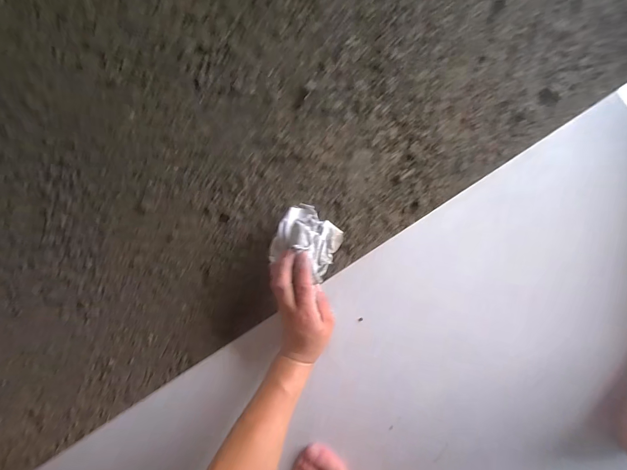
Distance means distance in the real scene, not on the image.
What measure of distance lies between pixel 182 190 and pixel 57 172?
20.6 centimetres

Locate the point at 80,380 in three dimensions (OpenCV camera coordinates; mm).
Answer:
(-388, 242, 506)

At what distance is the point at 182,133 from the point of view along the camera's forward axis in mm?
511

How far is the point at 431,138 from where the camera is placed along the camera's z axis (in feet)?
1.696

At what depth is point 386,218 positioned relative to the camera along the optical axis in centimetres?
51.2

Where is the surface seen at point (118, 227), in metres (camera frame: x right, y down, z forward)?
(-0.316, -0.011, 0.502)

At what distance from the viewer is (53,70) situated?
51.8 centimetres

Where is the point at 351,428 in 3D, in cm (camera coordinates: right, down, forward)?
(6.1, 31.6, 50.4)

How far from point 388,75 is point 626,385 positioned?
0.594 metres

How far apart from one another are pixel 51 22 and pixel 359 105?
20.64 inches

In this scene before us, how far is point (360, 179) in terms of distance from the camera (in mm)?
514

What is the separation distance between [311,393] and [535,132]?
1.815ft

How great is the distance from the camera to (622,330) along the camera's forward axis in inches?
19.27

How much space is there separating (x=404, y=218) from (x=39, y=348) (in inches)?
24.57

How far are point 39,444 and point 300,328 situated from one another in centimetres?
48.8

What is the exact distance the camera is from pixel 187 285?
1.656ft

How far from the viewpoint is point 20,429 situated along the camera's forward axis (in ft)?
1.637

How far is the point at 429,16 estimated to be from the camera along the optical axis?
520 millimetres
